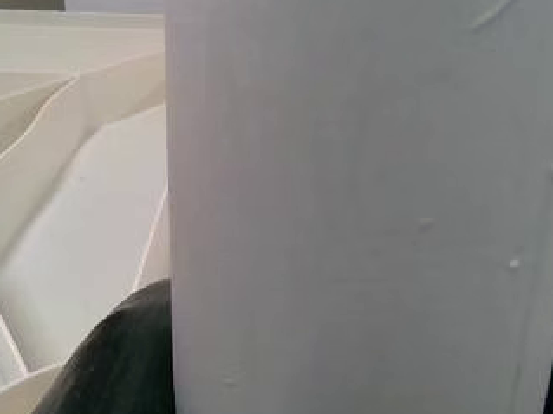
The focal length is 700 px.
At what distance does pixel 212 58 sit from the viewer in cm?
5.7

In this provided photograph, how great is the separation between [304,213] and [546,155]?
0.02m

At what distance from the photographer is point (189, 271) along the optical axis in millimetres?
61

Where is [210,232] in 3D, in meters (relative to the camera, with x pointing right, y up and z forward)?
(-0.006, -0.002, 0.059)

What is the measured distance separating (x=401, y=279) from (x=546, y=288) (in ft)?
0.04

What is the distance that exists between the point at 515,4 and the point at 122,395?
4.6 centimetres

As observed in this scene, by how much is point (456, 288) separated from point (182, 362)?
2.6 centimetres

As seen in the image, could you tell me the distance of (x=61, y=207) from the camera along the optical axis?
31.2cm

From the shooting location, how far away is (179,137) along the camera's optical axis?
6.1 cm

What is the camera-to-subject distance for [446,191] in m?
0.05

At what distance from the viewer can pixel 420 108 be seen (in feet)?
0.17

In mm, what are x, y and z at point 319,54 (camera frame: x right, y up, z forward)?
(3, 11, 53)

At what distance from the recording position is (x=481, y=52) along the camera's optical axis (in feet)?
0.17

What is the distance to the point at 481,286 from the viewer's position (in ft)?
0.18

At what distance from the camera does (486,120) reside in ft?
0.17

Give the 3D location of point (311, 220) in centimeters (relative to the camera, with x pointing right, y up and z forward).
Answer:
(0.3, -0.1, 5.4)
